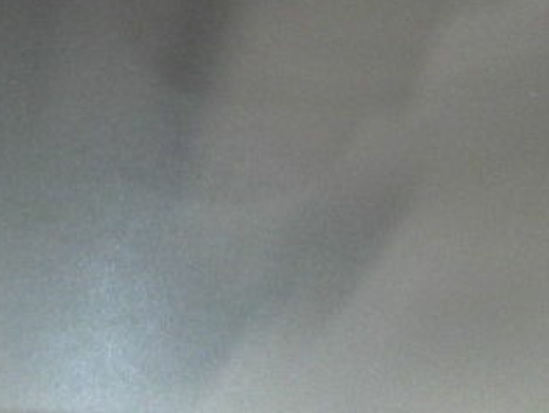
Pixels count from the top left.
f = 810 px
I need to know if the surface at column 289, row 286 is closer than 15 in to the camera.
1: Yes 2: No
1
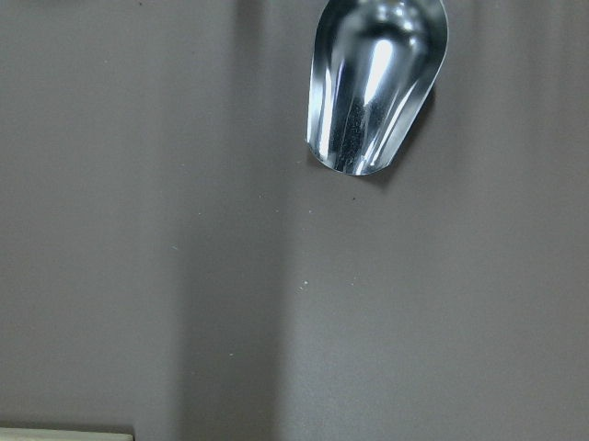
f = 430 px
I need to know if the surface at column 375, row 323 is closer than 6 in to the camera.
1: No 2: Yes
1
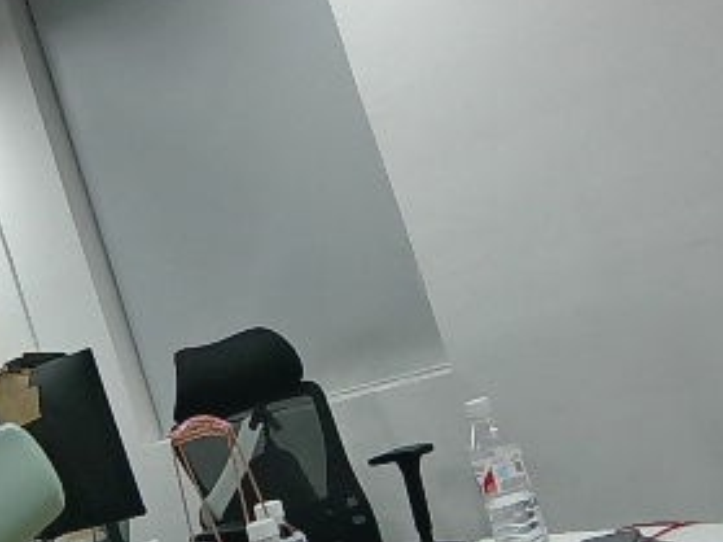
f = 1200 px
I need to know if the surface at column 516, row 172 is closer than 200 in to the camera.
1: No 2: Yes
2
